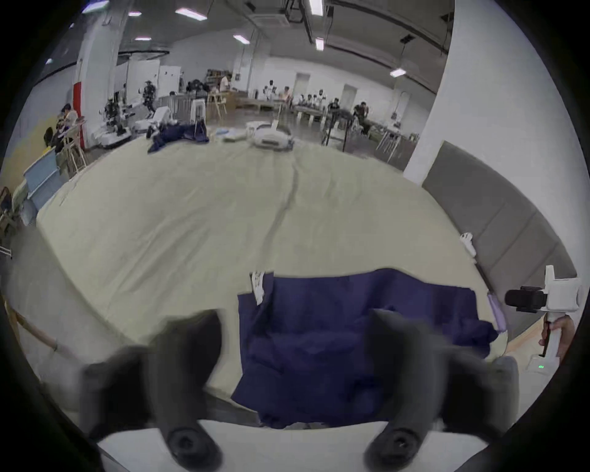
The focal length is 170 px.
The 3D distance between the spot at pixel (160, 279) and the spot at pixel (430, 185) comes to 137.7 centimeters.
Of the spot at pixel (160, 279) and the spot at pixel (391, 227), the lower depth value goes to the spot at pixel (160, 279).
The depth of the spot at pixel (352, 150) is 342.4 centimeters.
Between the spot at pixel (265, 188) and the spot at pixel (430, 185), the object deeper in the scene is the spot at pixel (430, 185).
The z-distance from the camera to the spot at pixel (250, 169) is 51.8 centimeters.
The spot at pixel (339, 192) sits 53.3 centimeters from the camera.
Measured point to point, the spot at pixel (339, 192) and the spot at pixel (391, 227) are 19.4 centimeters apart.
